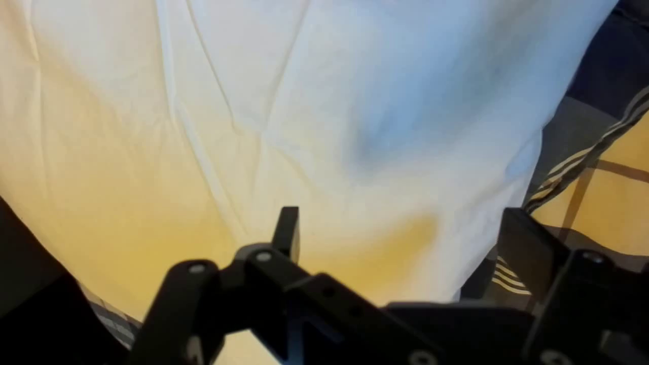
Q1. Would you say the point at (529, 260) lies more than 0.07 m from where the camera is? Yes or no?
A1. Yes.

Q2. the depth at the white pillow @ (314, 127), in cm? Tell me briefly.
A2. The camera is separated from the white pillow @ (314, 127) by 20.6 cm.

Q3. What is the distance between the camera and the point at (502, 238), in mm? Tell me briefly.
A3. From the lens, the point at (502, 238) is about 159 mm away.

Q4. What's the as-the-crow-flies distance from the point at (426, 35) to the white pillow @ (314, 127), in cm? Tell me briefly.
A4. Straight-line distance, the point at (426, 35) to the white pillow @ (314, 127): 7.5 cm.

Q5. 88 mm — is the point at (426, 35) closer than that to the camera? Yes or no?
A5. No.

